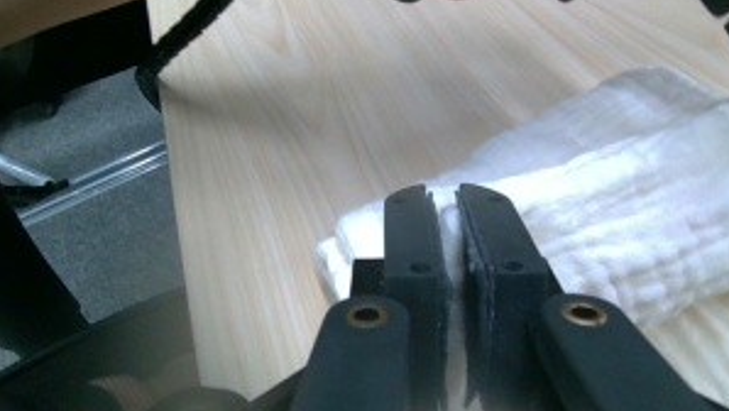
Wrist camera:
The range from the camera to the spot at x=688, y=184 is 14 cm.
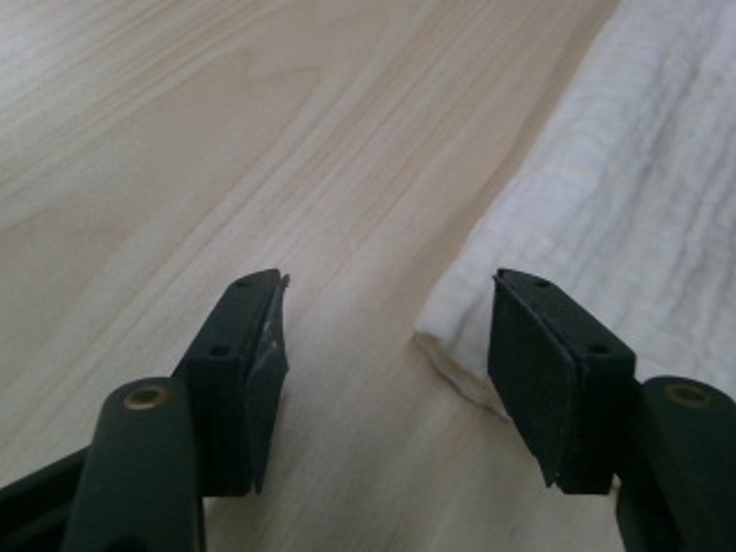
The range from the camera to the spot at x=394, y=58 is 17 cm.
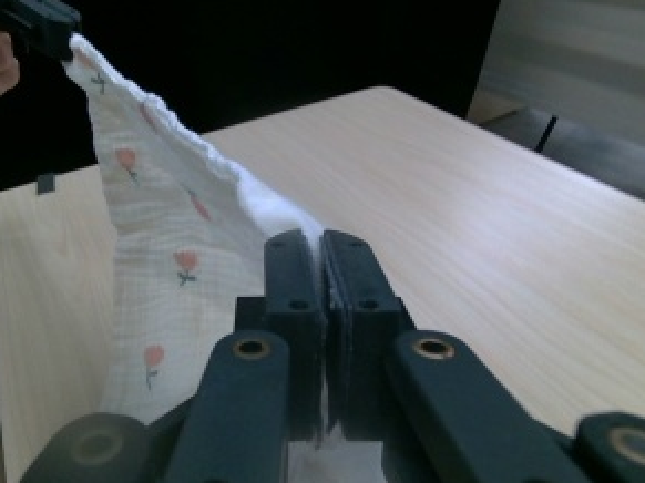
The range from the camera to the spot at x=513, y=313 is 40 cm.
